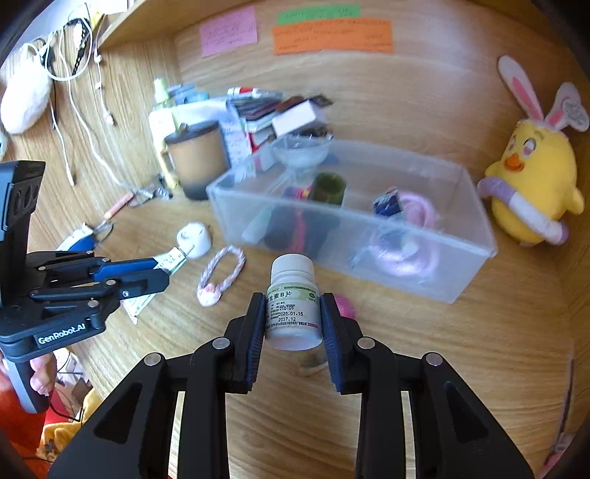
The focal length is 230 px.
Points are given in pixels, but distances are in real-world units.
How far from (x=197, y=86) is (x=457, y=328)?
0.628 metres

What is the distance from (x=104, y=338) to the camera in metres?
0.171

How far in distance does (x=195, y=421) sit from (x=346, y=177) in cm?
31.4

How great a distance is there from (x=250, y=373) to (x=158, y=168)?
0.521 metres

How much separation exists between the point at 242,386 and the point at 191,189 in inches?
12.78

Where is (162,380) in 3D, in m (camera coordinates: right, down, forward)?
(-0.043, 0.046, 0.058)

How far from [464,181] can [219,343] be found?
281mm

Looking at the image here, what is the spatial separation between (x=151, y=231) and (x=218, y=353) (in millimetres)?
303

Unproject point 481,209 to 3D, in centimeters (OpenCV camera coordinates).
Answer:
(17.2, -3.2, 14.9)

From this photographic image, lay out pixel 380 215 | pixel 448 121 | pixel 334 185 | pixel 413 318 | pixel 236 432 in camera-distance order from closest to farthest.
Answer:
1. pixel 236 432
2. pixel 413 318
3. pixel 380 215
4. pixel 334 185
5. pixel 448 121

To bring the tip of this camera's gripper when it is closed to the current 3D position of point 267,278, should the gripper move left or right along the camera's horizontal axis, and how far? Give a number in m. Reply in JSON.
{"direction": "left", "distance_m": 0.023}

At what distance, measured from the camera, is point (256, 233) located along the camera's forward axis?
0.226m

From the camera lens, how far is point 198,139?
0.273m

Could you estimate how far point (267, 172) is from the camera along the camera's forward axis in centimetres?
29.0

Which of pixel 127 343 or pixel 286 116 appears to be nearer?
pixel 127 343

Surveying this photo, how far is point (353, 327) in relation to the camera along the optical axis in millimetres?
90

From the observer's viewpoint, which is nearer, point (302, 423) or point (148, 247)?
point (302, 423)

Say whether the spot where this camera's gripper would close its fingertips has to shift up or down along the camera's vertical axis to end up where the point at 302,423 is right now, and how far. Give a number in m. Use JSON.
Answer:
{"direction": "down", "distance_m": 0.084}

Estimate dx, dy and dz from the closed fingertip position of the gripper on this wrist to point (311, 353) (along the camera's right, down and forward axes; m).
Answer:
(0.015, 0.046, 0.029)

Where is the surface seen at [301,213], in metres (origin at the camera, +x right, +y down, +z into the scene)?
(0.009, -0.025, 0.178)

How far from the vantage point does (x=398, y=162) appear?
25.1 cm

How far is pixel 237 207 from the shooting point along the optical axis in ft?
0.682

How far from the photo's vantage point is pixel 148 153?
40.5 cm

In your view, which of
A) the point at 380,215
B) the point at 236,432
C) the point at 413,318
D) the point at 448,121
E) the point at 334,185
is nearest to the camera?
the point at 236,432

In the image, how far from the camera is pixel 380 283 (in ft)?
0.647

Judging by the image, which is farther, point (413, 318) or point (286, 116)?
point (286, 116)

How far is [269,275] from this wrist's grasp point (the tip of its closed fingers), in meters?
0.095
